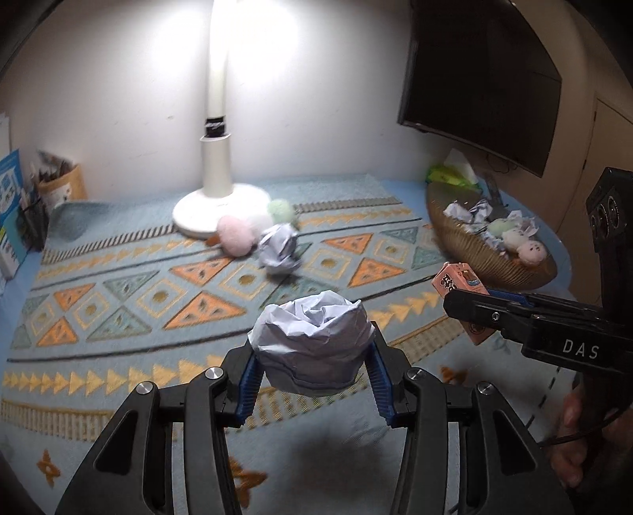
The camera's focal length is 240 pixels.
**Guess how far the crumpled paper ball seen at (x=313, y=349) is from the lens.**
about 8.6 cm

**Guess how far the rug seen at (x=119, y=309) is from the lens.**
about 19.6 cm

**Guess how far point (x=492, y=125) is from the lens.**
about 41.3 cm

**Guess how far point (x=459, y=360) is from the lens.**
about 19.9 cm

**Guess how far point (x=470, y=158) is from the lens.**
about 59.9 cm

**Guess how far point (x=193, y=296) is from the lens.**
about 22.8 cm

